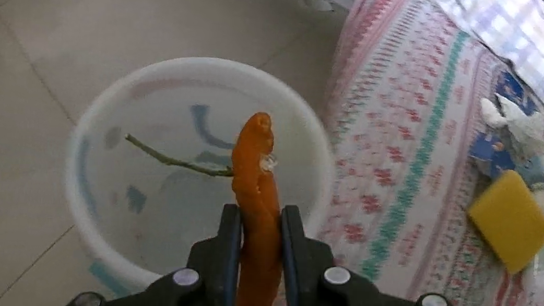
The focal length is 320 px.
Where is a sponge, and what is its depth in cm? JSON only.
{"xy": [511, 221], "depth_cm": 20.8}
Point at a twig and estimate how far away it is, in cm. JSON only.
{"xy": [174, 157], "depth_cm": 33.4}
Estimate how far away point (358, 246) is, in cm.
20.2
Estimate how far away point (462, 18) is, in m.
0.363
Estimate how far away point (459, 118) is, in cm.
30.4
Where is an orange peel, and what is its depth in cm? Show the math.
Pixel: (254, 214)
Opposite edges: (241, 216), (280, 215)
Apparent size = √((280 - 241)² + (216 - 215)²) = 39 px
Actual size ≈ 1.4 cm
Distance = focal length × actual size / apparent size = 320 × 1.4 / 39 = 11.5 cm
